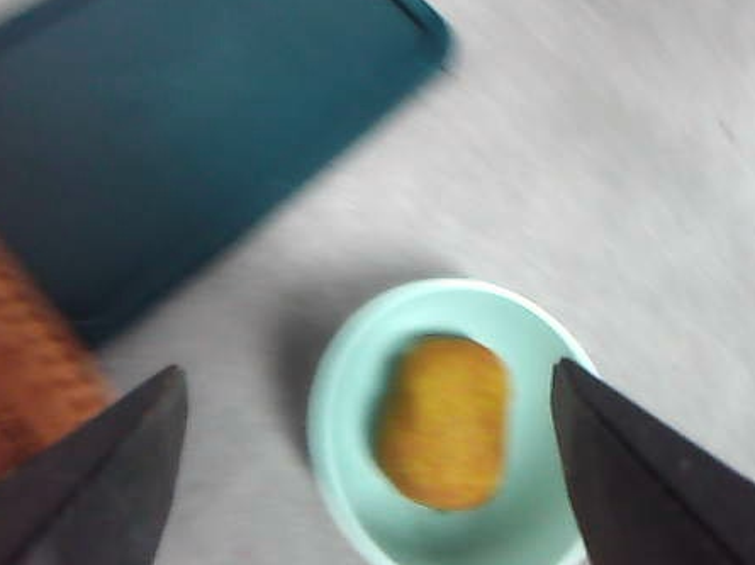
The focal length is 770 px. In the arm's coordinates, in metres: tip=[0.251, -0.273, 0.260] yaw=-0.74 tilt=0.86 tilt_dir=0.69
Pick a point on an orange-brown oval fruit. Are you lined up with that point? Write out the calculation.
Orange-brown oval fruit: pixel (440, 436)
Where the gripper would land, going straight down: (292, 527)
Error right in the image ≈ 0.056 m
Error up in the image ≈ 0.029 m
Image right, in the arm's axes = (cos(yaw), sin(yaw)) = (cos(-0.74), sin(-0.74)) = (0.738, -0.674)
Image up, in the arm's axes = (-sin(yaw), cos(yaw)) = (0.674, 0.738)
Move = error right · image right + error up · image up = 0.056 · (0.738, -0.674) + 0.029 · (0.674, 0.738) = (0.061, -0.016) m
New position = tip + move = (0.251, -0.273) + (0.061, -0.016) = (0.312, -0.289) m
Length of the move = √(0.061² + (-0.016)²) = 0.063 m
Lined up (within 0.02 m)? 0.063 ≥ 0.02, so no
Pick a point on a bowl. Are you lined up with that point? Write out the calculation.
Bowl: pixel (504, 550)
Where the gripper would land, going straight down: (292, 527)
Error right in the image ≈ 0.085 m
Error up in the image ≈ -0.010 m
Image right, in the arm's axes = (cos(yaw), sin(yaw)) = (cos(-0.74), sin(-0.74)) = (0.738, -0.674)
Image up, in the arm's axes = (-sin(yaw), cos(yaw)) = (0.674, 0.738)
Move = error right · image right + error up · image up = 0.085 · (0.738, -0.674) + (-0.010) · (0.674, 0.738) = (0.056, -0.065) m
New position = tip + move = (0.251, -0.273) + (0.056, -0.065) = (0.307, -0.338) m
Length of the move = √(0.056² + (-0.065)²) = 0.086 m
Lined up (within 0.02 m)? 0.086 ≥ 0.02, so no
